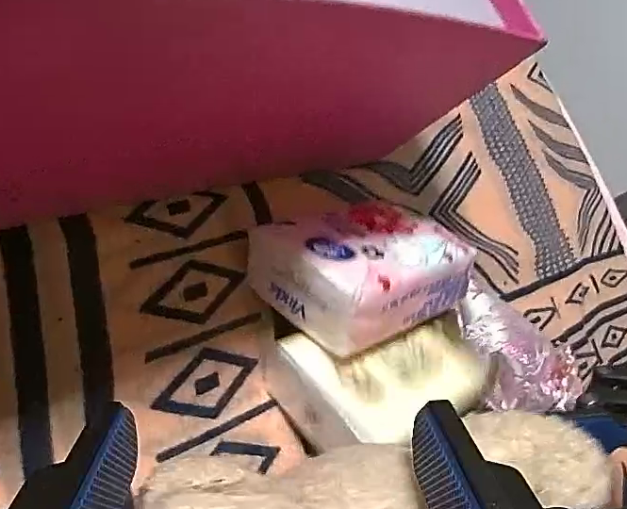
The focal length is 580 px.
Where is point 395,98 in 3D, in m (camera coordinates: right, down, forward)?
(0.030, -0.057, 0.207)

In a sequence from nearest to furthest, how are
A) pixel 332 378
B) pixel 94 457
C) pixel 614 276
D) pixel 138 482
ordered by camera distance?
pixel 94 457 < pixel 138 482 < pixel 332 378 < pixel 614 276

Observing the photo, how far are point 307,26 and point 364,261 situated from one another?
81 millimetres

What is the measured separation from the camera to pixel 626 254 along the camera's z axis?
0.420 meters

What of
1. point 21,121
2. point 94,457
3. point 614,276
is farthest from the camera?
point 614,276

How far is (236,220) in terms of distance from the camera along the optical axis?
220mm

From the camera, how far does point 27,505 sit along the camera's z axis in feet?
0.252

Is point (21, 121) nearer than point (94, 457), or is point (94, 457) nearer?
point (94, 457)

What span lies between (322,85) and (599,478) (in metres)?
0.137

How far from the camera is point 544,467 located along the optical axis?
5.33 inches

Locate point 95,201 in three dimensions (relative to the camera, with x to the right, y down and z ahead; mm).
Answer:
(-70, -17, 179)

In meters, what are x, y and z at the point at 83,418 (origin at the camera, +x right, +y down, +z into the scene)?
(-0.068, 0.049, 0.158)

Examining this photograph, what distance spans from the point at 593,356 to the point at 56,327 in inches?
12.11

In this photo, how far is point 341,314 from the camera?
0.180 metres

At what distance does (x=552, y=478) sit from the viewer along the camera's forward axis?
0.133 meters

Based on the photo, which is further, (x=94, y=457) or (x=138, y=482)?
(x=138, y=482)

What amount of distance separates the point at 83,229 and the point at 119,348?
41 millimetres

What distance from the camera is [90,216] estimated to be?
18.5 cm

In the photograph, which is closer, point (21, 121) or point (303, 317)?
point (21, 121)

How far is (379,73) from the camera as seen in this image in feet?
0.583

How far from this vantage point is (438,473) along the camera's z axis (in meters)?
0.101

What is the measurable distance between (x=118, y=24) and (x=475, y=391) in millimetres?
174

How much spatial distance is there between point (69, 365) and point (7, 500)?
0.150 feet
